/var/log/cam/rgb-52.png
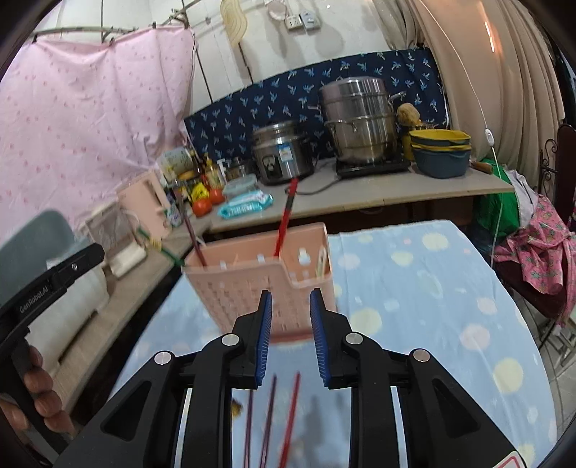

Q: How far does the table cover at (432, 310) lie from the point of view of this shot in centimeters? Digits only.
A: 27.0
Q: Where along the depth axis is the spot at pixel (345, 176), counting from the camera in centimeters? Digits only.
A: 77.9
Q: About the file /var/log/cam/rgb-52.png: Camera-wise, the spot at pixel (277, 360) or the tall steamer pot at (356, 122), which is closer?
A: spot at pixel (277, 360)
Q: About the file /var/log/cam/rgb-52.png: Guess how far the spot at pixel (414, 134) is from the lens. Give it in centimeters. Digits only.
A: 62.3
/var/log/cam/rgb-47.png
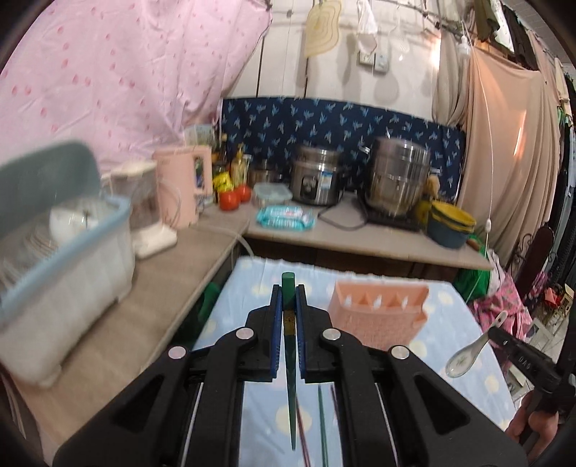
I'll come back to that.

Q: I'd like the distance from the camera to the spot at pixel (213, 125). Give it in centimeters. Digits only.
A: 113.5
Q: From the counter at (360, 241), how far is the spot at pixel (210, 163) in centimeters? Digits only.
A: 55.2
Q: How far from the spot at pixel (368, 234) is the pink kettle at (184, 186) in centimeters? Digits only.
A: 66.2
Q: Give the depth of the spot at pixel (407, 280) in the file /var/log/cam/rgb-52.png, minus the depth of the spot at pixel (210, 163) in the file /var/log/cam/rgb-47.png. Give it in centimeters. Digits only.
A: -27.7
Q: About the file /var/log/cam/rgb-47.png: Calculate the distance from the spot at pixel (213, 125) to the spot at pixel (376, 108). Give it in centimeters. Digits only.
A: 91.9
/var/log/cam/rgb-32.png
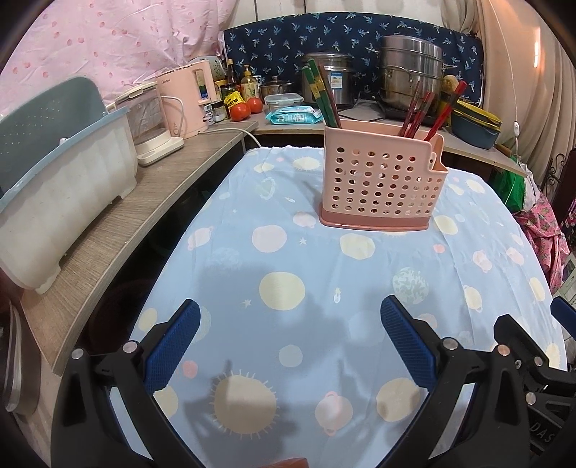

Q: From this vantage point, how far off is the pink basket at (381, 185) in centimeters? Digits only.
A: 27.0
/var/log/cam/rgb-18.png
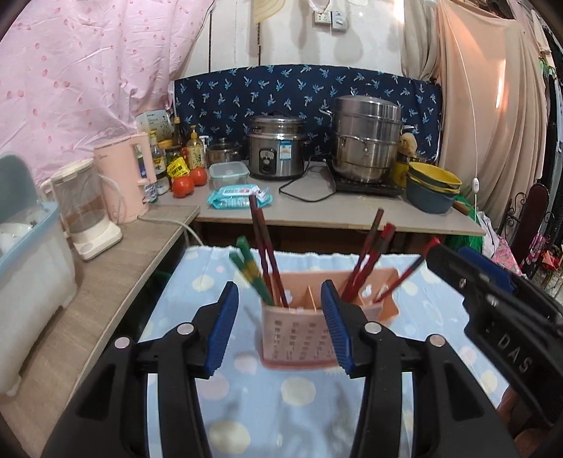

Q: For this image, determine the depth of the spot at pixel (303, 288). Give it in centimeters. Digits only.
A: 28.2
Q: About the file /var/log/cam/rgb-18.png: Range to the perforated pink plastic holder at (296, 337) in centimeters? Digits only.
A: 24.5
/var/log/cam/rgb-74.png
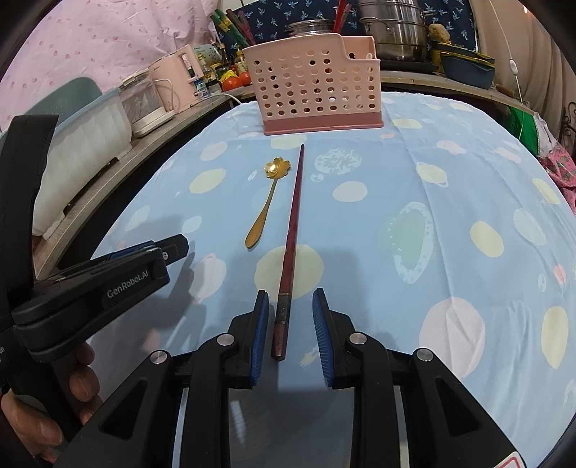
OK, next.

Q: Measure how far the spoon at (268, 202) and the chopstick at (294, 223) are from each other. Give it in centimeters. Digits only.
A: 4.2
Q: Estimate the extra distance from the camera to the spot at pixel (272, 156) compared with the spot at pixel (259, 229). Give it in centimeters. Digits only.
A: 8.3
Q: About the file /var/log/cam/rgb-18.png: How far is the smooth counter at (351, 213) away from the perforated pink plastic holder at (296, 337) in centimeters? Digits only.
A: 51.4
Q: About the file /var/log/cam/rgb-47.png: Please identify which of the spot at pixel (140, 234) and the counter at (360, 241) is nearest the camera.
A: spot at pixel (140, 234)
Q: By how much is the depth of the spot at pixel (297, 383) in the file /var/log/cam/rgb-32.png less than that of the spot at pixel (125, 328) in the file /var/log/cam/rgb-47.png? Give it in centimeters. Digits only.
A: 11.0
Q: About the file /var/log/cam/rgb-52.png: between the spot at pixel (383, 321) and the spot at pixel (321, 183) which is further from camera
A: spot at pixel (321, 183)
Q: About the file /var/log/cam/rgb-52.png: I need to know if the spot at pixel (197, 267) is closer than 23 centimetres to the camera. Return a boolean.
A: False
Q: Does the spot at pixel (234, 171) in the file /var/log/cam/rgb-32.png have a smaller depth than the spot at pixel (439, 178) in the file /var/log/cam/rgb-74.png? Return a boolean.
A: False
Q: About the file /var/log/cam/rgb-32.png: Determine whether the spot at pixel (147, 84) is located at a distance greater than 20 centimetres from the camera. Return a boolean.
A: True
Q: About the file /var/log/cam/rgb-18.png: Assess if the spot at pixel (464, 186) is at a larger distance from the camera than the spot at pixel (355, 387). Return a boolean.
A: True
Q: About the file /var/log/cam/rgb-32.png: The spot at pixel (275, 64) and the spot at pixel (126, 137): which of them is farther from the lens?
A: spot at pixel (275, 64)
